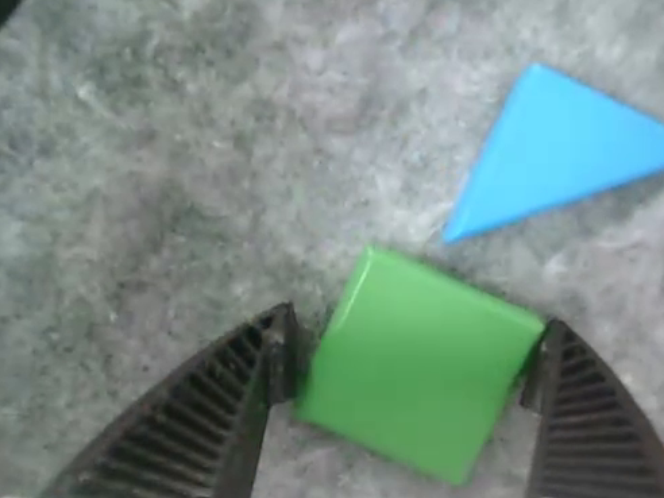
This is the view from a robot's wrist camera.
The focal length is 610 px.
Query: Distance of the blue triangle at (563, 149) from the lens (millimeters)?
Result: 112
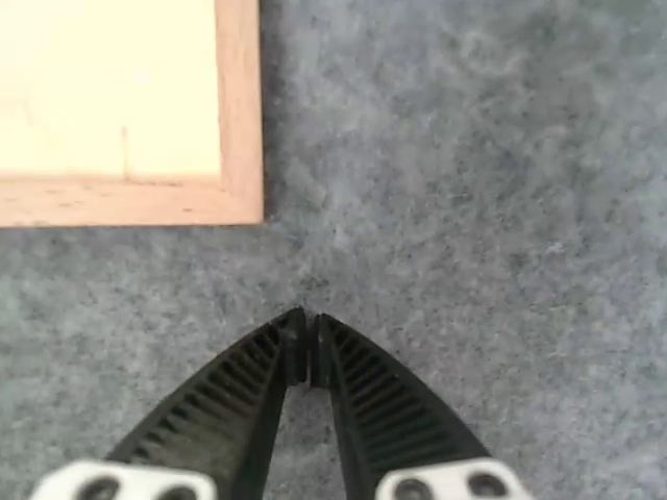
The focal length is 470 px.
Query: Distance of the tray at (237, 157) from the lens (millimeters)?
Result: 114
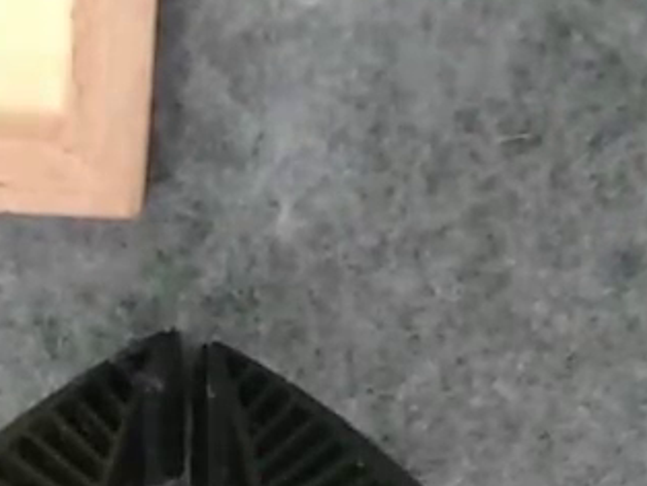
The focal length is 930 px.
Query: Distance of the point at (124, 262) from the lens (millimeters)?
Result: 116
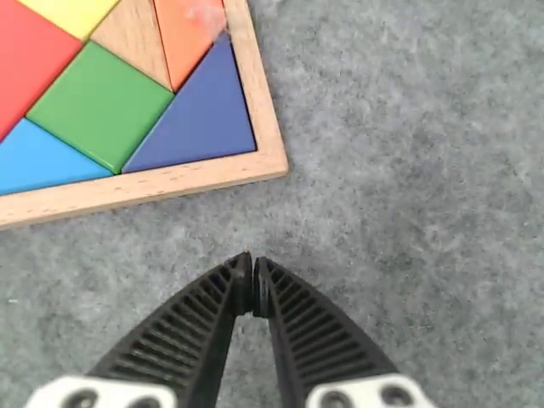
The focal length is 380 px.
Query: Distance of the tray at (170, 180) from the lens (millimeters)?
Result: 138
